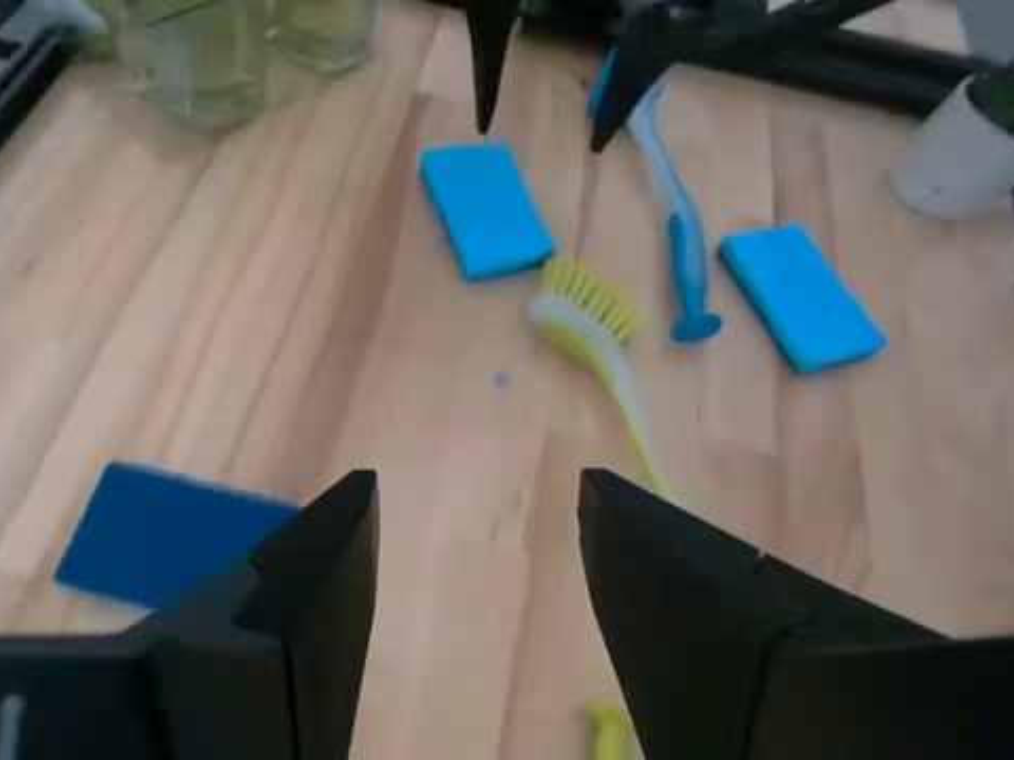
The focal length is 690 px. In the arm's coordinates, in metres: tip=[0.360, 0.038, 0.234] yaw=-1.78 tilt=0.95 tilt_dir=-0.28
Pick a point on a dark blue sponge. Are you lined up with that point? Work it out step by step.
Dark blue sponge: at (172, 533)
Where the gripper would land if lowered straight down: (395, 727)
Error right in the picture ≈ -0.110 m
Error up in the picture ≈ 0.081 m
Picture right, in the arm's axes = (cos(yaw), sin(yaw)) = (cos(-1.78), sin(-1.78)) = (-0.208, -0.978)
Picture up, in the arm's axes = (-sin(yaw), cos(yaw)) = (0.978, -0.208)
Move = error right × picture right + error up × picture up = -0.110 × (-0.208, -0.978) + 0.081 × (0.978, -0.208) = (0.102, 0.091) m
New position = tip + move = (0.360, 0.038) + (0.102, 0.091) = (0.462, 0.129) m
Length of the move = √(0.102² + 0.091²) = 0.137 m
Lined up (within 0.02 m)? 0.137 ≥ 0.02, so no
